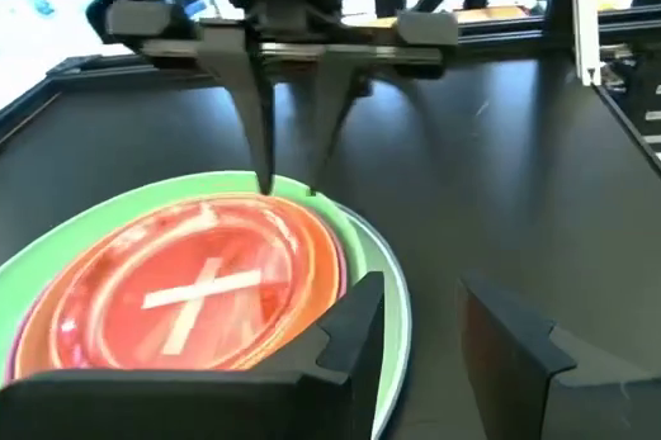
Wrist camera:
> how far do I still have to push forward to be even with the green plate at (3,298)
Answer in cm. Number only.
12.8
> If I want the fingers aimed exactly at the green plate at (3,298), how do I shift them without going forward? Answer in cm. Number only. Positive means right and down.
(-25.1, 8.2)
